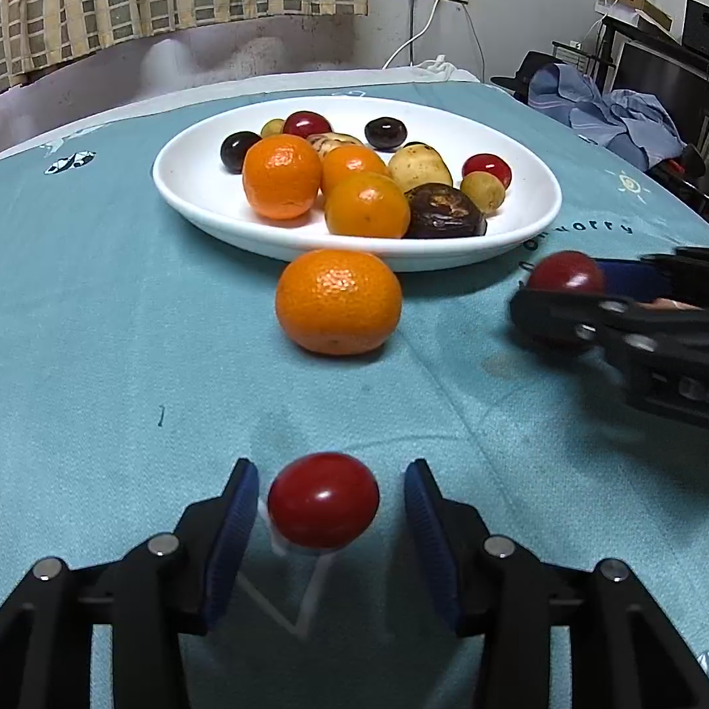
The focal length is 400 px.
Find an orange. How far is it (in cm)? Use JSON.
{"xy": [338, 300], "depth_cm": 12.9}
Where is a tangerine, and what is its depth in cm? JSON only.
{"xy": [367, 202], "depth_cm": 15.9}
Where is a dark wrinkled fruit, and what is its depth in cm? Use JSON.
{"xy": [232, 152], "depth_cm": 23.6}
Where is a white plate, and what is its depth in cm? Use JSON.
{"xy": [192, 179], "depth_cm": 22.6}
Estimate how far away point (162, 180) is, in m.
0.186
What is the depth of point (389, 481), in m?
0.125
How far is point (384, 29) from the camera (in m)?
0.832
